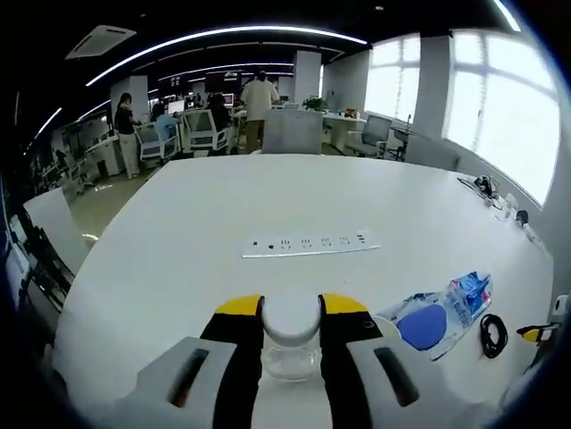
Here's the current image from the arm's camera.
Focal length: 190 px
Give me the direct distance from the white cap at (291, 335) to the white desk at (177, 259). About 32.3 cm.
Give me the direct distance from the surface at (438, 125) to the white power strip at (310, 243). About 274.7 cm.
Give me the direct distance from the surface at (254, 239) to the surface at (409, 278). About 32.6 cm.
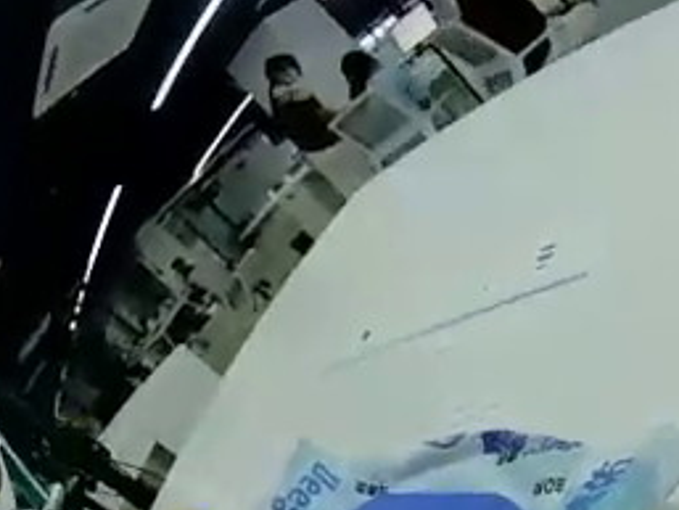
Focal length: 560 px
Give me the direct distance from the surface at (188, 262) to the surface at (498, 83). About 377.2 cm.
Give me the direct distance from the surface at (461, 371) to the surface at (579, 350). About 8.9 cm.
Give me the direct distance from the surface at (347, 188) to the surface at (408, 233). About 324.0 cm.
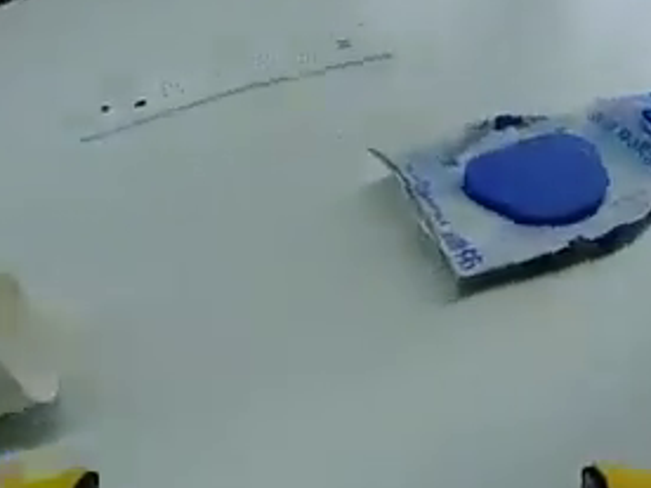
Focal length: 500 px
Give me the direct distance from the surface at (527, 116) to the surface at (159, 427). About 32.7 cm.
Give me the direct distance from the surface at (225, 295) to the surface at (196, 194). About 8.6 cm.
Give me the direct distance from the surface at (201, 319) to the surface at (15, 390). About 10.4 cm.
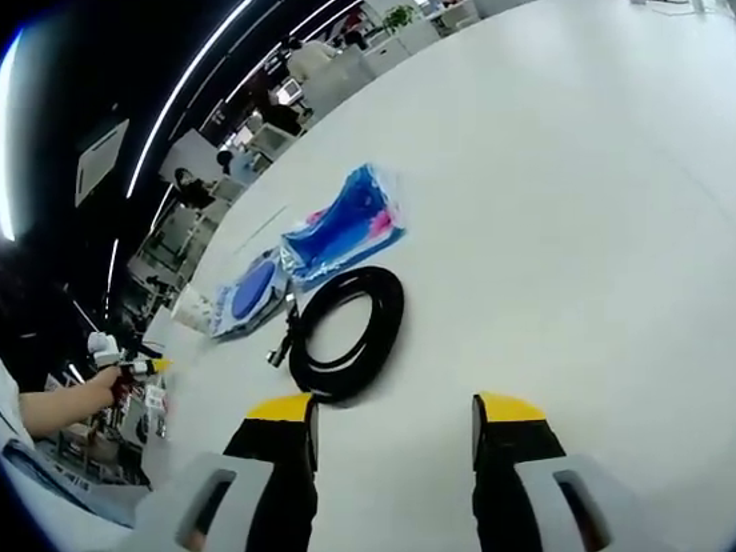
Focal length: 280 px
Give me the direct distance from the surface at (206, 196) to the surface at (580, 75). About 387.7 cm.
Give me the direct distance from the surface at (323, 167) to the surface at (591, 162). About 44.9 cm.
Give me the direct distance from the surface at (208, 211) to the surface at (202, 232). About 92.5 cm.
